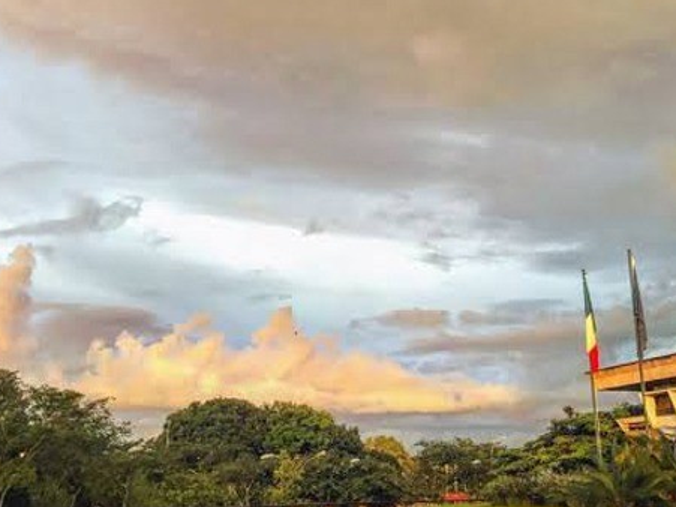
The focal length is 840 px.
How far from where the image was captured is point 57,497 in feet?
151

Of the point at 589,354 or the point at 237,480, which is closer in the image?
the point at 589,354

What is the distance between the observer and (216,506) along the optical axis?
58.8 meters

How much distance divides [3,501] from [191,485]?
16.1 meters

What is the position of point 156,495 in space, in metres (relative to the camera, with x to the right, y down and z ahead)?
(-11.21, 15.02, 53.20)

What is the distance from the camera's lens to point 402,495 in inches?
2530

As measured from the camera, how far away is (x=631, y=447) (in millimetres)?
23264

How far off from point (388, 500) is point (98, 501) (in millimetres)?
22898

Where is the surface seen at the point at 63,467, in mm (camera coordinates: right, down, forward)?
(-14773, 11531, 46543)

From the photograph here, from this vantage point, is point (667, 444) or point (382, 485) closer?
point (667, 444)

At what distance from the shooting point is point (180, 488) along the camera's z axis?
58.9 meters

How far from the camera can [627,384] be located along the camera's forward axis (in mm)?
66046

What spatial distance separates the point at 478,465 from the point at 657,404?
14.9m

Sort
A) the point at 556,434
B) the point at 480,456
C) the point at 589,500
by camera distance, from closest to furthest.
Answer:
the point at 589,500 → the point at 556,434 → the point at 480,456

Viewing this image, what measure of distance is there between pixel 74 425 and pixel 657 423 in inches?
1555

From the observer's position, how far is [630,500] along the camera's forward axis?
21.6 meters

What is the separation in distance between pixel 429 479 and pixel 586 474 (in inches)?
1973

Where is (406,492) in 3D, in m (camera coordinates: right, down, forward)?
(5.38, 18.51, 65.30)

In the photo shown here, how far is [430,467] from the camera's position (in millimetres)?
70920

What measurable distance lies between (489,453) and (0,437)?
39.8 metres

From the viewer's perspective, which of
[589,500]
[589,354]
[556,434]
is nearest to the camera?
[589,500]

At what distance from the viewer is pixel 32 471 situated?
1726 inches

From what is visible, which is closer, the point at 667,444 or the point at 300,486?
the point at 667,444
